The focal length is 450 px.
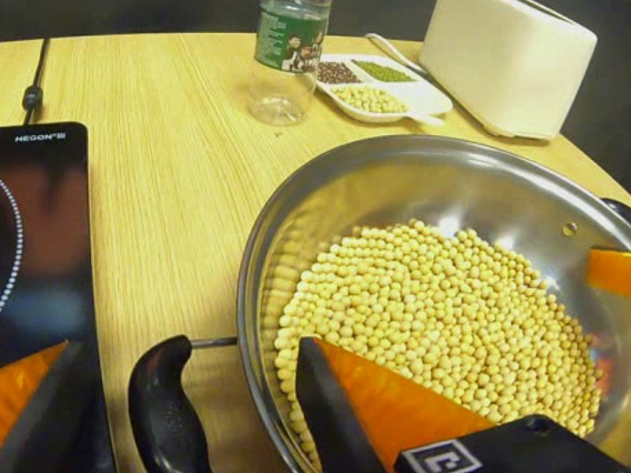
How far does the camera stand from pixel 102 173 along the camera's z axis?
29.4 centimetres

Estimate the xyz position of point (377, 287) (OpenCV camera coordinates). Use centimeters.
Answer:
(3.7, 3.4, 25.7)

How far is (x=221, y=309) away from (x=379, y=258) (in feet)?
0.33

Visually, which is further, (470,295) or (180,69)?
(180,69)

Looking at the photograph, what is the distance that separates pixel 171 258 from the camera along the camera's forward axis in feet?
0.83

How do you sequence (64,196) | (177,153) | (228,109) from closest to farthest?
(64,196)
(177,153)
(228,109)

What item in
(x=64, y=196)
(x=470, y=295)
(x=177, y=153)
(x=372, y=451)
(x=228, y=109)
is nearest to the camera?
(x=372, y=451)

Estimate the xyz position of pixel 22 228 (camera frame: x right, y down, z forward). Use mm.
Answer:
(-143, 0, 185)

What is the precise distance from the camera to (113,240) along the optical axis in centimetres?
25.1

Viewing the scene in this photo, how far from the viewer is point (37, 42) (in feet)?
1.50

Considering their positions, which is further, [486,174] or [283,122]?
[283,122]

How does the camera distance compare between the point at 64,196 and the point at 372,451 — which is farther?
the point at 64,196

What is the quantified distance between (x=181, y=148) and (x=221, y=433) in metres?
0.25

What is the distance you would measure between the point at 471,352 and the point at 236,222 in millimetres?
178

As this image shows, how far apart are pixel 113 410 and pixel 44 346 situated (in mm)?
53

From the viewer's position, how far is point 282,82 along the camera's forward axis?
0.37m

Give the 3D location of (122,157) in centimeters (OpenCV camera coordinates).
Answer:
(-14.8, -6.8, 31.2)

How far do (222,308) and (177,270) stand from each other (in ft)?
0.12

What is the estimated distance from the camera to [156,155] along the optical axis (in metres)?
0.33

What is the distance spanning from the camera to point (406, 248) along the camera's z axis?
28.6 cm

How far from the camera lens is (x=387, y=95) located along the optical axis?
46.2cm

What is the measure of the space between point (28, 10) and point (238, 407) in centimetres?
62.9

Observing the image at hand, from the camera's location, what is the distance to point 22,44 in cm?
44.7
